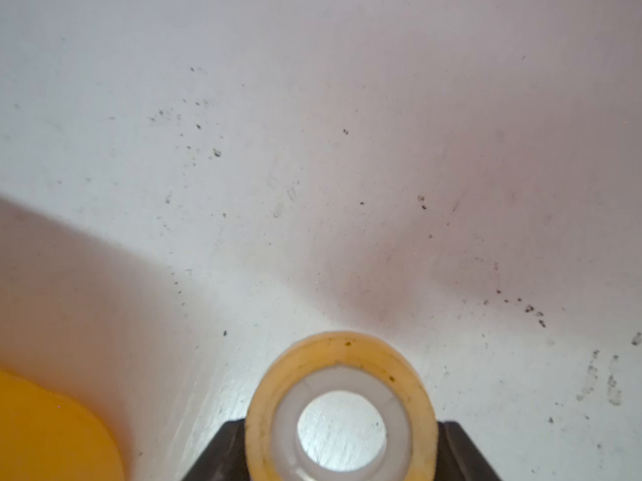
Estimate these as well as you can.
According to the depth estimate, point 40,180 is 14.4 cm from the camera.
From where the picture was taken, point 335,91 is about 13.1 cm away.
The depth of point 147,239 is 14.1 cm.
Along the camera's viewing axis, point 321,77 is 13.1 cm out.
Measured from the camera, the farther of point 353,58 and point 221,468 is point 353,58.
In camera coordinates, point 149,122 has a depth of 13.9 cm.
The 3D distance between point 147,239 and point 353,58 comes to 10.5 cm.
